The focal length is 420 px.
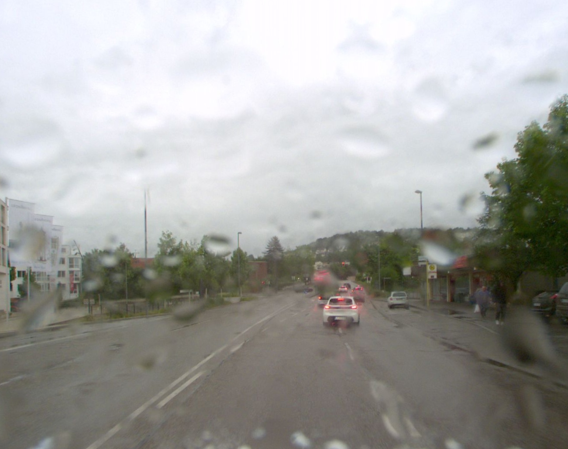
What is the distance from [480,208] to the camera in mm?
28768

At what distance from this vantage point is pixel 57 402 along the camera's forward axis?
19.2 ft

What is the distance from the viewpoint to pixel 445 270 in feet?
137

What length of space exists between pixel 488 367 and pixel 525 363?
0.97 meters

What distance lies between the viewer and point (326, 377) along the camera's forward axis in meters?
7.42

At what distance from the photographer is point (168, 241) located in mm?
34231

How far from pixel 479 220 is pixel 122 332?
24266mm

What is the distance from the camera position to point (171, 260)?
110 feet

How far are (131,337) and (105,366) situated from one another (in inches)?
251

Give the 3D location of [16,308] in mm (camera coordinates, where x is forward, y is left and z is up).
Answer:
(76456, 49090, -15356)

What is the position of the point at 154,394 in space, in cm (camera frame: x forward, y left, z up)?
(617, 198, -257)

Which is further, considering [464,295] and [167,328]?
[464,295]

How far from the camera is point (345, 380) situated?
7.13 meters

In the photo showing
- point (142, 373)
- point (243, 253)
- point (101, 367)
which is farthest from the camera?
point (243, 253)

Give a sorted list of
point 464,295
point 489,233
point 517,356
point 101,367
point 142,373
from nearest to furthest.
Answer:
point 142,373 < point 101,367 < point 517,356 < point 489,233 < point 464,295

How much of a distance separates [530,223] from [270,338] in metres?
14.8

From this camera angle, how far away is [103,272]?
256 feet

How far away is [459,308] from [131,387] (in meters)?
27.2

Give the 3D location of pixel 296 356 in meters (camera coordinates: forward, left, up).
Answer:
(10.15, -0.32, -3.24)

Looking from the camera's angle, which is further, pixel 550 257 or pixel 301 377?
pixel 550 257

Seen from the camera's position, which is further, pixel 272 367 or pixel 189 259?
pixel 189 259

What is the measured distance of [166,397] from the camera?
600 centimetres

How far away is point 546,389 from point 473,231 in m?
23.7
